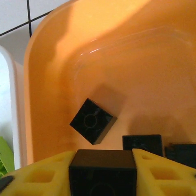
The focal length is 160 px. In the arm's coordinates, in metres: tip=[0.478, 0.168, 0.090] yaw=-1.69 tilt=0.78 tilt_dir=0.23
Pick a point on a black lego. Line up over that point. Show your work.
Black lego: pixel (103, 167)
Spot straight below the gripper: (102, 159)
Offset right in the image ≈ 0.008 m
Offset up in the image ≈ -0.002 m
Image right, in the arm's axes = (cos(yaw), sin(yaw)) = (cos(-1.69), sin(-1.69)) = (-0.119, -0.993)
Image up, in the arm's axes = (-sin(yaw), cos(yaw)) = (0.993, -0.119)
Move = offset right × image right + offset up × image up = 0.008 × (-0.119, -0.993) + (-0.002) × (0.993, -0.119) = (-0.003, -0.008) m
New position = tip + move = (0.478, 0.168) + (-0.003, -0.008) = (0.475, 0.160) m
Length of the move = √((-0.003)² + (-0.008)²) = 0.009 m
Lined up before moving (within 0.02 m)? 0.009 < 0.02, so yes
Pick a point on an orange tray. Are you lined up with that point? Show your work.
Orange tray: pixel (49, 61)
Spot straight below the gripper: (102, 159)
Offset right in the image ≈ -0.060 m
Offset up in the image ≈ 0.087 m
Image right, in the arm's axes = (cos(yaw), sin(yaw)) = (cos(-1.69), sin(-1.69)) = (-0.119, -0.993)
Image up, in the arm's axes = (-sin(yaw), cos(yaw)) = (0.993, -0.119)
Move = offset right × image right + offset up × image up = -0.060 × (-0.119, -0.993) + 0.087 × (0.993, -0.119) = (0.094, 0.049) m
New position = tip + move = (0.478, 0.168) + (0.094, 0.049) = (0.572, 0.217) m
Length of the move = √(0.094² + 0.049²) = 0.106 m
Lined up (within 0.02 m)? 0.106 ≥ 0.02, so no
